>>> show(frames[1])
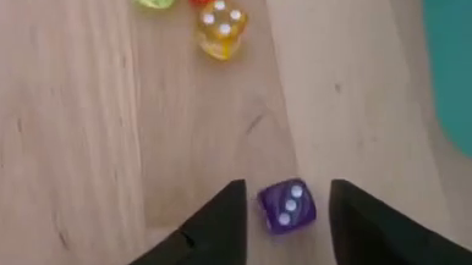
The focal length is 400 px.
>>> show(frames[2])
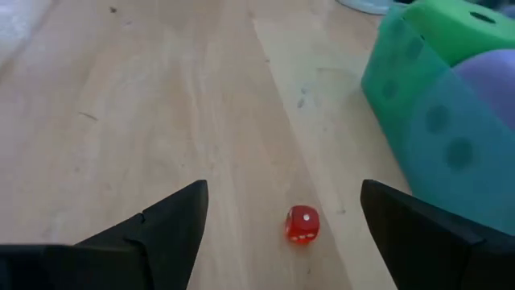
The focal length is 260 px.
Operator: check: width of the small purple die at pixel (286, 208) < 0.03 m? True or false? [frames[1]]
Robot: True
